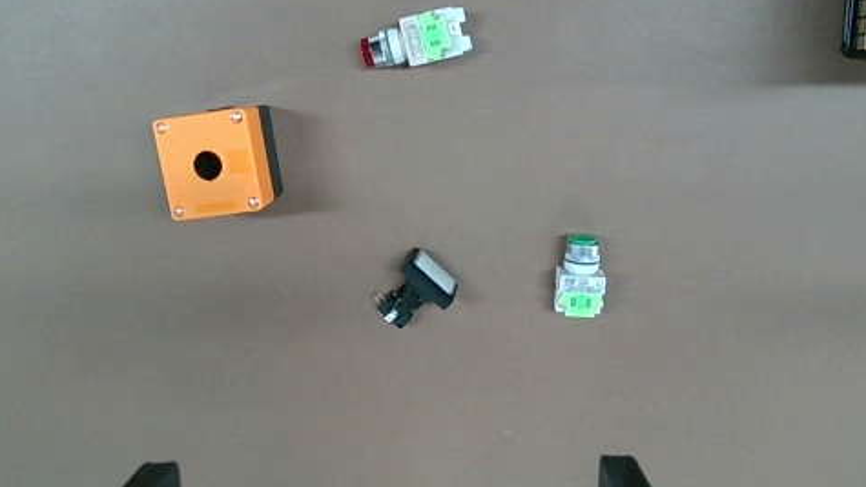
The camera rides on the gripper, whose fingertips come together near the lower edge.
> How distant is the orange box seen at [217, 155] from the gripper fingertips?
403 millimeters
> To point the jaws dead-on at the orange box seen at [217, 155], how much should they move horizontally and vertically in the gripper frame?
left: 155 millimeters; up: 67 millimeters
